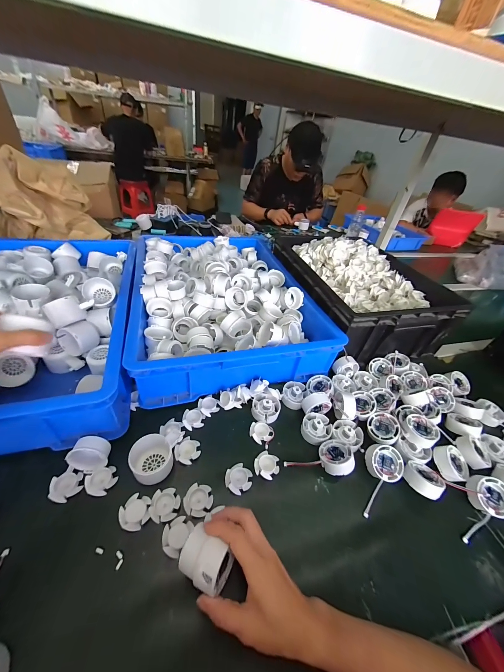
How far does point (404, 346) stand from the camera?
620 mm

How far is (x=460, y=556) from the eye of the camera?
1.130ft

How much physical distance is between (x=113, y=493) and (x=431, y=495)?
0.477m

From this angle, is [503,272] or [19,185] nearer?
[19,185]

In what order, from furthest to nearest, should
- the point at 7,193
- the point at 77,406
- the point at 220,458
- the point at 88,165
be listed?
the point at 88,165 → the point at 7,193 → the point at 220,458 → the point at 77,406

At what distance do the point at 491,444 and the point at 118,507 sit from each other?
2.117ft

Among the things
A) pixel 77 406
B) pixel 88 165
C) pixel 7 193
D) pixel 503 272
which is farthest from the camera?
pixel 88 165

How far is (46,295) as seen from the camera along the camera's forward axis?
1.525 ft

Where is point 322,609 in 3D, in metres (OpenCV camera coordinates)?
(0.075, 0.291, 0.261)

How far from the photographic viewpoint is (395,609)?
0.296m

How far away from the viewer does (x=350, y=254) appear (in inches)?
27.73

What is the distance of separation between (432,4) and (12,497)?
0.883 meters

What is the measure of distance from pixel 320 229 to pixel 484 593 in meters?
1.501

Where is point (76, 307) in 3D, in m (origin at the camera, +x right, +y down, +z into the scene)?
(-0.340, -0.055, 0.477)

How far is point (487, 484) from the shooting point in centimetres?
39.7

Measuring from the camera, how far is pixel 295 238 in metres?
0.811

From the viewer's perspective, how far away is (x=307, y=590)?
12.21 inches

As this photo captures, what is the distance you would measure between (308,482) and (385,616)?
0.159 metres

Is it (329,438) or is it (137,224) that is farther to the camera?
(137,224)

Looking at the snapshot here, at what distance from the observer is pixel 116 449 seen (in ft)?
1.281

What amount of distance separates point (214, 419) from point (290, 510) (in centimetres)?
19.2

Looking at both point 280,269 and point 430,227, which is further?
point 430,227

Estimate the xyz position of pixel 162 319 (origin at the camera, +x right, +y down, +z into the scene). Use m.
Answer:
(-0.189, -0.035, 0.521)
